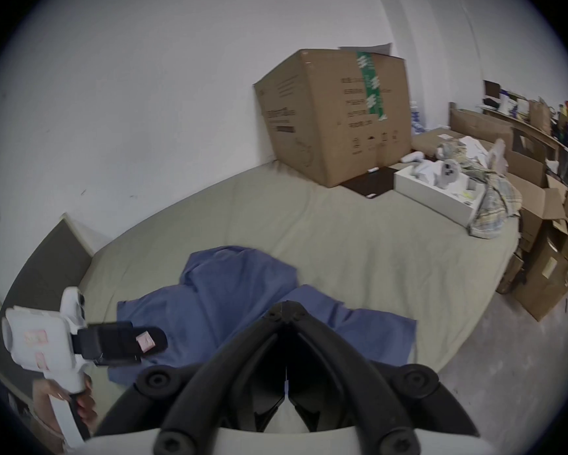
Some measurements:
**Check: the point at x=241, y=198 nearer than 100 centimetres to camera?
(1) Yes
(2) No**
1

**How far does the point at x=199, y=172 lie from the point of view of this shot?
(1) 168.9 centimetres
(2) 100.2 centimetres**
2

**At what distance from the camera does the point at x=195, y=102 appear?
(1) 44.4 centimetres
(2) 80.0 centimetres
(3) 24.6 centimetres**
2

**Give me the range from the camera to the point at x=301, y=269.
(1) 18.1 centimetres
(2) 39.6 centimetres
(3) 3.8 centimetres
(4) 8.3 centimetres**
2

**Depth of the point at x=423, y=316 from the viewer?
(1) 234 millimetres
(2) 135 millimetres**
1

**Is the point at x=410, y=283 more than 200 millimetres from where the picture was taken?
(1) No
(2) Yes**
2

